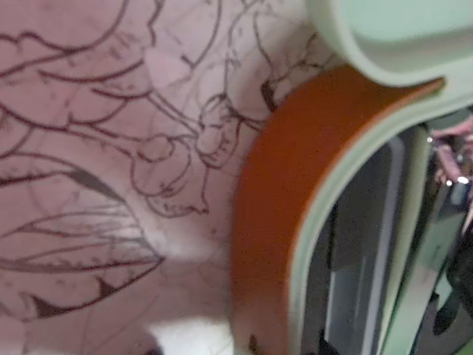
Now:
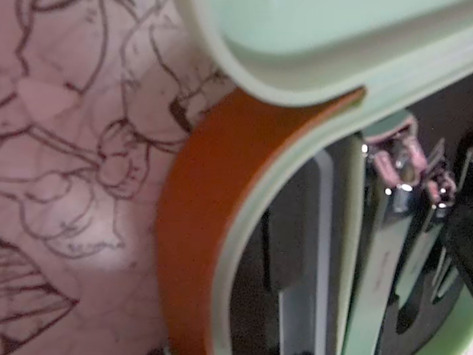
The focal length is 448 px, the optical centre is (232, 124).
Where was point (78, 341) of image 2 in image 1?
[159, 296]
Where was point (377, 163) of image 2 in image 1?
[440, 155]
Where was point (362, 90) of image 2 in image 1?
[442, 80]
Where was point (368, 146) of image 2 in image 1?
[433, 139]
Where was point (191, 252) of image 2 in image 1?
[275, 219]
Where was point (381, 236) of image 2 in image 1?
[435, 228]
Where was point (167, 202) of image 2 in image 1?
[251, 174]
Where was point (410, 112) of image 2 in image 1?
out of view
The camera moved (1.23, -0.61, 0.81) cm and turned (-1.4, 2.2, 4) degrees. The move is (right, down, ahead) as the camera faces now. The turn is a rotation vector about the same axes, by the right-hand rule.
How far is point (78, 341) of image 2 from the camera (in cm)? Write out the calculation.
In image 1: (159, 296)
Lens distortion: small, but non-square pixels can throw off triangulation
Estimated depth ≈ 8.1 cm
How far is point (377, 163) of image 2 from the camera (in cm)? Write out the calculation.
In image 1: (440, 155)
Lens distortion: small
With the camera's turn undone = (440, 155) rotated by (1.4, -2.2, -4) degrees = (421, 130)
Shift in x = 421 - 377 = 44 px
Pixels from centre = 421 - 232 = 189 px
Depth = (focal length * move right - pixels from centre * move ahead) / shift = (448 * 1.23 - 189 * 0.81) / 44 = (551.04 - 153.09) / 44 = 397.95 / 44 = 9.0 cm
